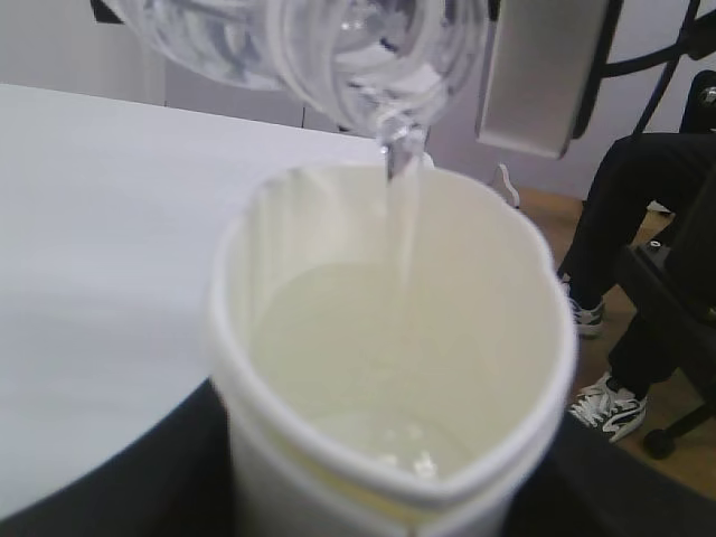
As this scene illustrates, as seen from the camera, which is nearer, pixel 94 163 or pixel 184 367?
pixel 184 367

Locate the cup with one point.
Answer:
[336,470]

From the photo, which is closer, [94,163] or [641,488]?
[641,488]

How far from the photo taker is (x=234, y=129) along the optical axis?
0.506 metres

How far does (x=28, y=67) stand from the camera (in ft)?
2.994

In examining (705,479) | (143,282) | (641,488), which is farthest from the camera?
(705,479)

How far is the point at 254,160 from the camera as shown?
460 millimetres

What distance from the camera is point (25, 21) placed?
87.2 centimetres

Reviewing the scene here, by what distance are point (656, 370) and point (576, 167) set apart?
1225 mm

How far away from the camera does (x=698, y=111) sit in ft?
3.806

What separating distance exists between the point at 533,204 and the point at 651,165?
3.176 ft

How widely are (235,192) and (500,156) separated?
5.817 ft

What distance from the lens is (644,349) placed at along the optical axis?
105.1cm

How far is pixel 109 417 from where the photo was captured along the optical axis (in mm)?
235

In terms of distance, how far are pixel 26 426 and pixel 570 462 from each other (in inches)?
8.87

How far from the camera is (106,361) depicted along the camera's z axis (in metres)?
0.260

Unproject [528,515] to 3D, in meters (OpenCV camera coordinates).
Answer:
(0.027, 0.042, 0.087)

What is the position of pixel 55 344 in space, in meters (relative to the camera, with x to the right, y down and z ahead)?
(-0.144, 0.044, 0.264)
